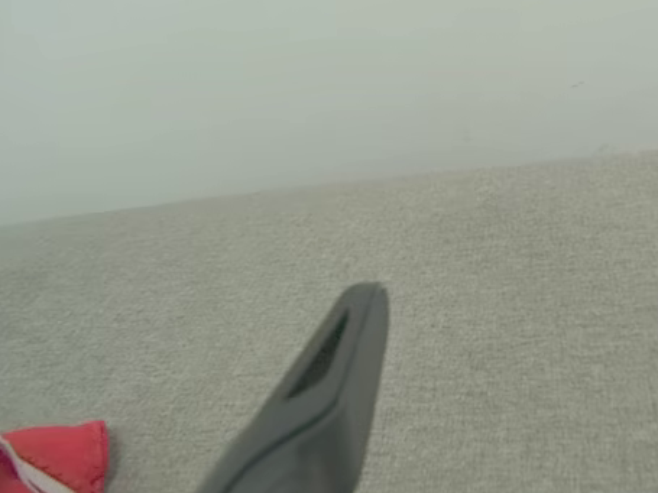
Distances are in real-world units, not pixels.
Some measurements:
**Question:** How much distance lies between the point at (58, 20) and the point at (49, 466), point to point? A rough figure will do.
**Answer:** 20 inches

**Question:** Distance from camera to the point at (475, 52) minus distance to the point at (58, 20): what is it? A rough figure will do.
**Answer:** -4 inches

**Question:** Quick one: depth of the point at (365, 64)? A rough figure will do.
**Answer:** 25 inches

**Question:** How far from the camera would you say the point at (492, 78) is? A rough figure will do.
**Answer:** 24 inches

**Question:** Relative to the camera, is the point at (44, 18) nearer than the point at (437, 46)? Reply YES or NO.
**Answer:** NO

